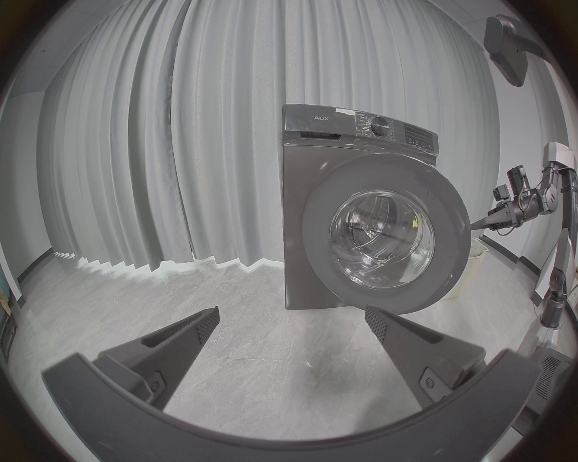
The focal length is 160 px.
The point at (222, 220) vs the point at (303, 342): how much deeper into the scene is the first? Report lengths in mm.
443 mm
The point at (232, 249) vs the point at (224, 159): how much deeper into the scene is the first? Report lengths in mm.
245 mm
The point at (195, 244) vs the point at (182, 288): how much deeper into the scene is the first? Report lengths in mm.
216 mm
Given 400 mm, is the point at (312, 316) nearer the camera than that?
no
